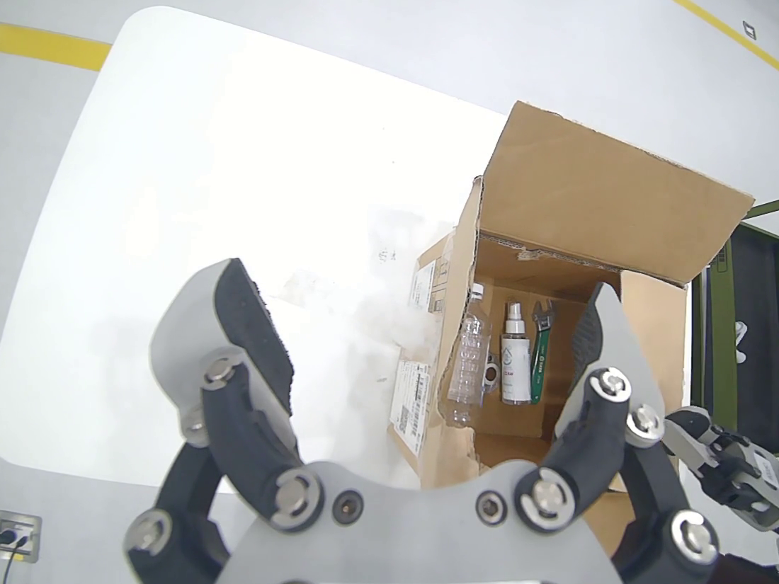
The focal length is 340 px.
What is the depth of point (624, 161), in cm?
30.2
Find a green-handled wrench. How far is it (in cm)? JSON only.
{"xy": [541, 316], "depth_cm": 51.6}
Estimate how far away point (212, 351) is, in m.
0.082
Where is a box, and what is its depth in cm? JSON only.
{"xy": [566, 210], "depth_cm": 33.1}
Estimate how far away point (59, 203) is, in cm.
36.4
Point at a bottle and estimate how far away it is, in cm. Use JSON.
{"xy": [516, 347], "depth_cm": 46.5}
